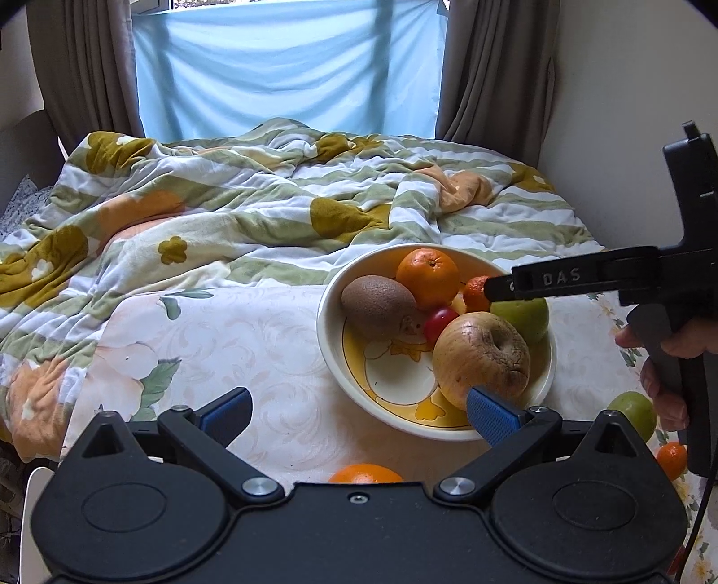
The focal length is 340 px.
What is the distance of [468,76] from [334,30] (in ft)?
1.815

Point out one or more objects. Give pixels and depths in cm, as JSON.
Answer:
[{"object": "counter", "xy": [250, 342], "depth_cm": 27.5}]

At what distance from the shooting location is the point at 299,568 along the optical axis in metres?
0.041

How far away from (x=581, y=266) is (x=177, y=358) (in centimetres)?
30.1

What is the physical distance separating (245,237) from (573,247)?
0.770 m

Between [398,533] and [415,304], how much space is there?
8.88 inches

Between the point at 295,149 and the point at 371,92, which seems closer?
the point at 295,149

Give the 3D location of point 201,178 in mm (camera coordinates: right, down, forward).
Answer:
(-389, -333, 711)

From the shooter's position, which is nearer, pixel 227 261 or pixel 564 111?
pixel 227 261

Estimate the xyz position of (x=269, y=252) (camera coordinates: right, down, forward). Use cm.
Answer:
(-17.8, -12.0, 63.7)

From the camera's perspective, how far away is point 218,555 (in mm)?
41

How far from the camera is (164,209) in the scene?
680mm

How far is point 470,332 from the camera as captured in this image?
0.680 ft

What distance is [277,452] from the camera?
0.700ft

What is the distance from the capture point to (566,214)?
0.773 meters

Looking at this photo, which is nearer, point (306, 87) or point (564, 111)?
point (564, 111)

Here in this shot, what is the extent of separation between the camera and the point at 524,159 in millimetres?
1179

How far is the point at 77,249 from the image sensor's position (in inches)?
23.81
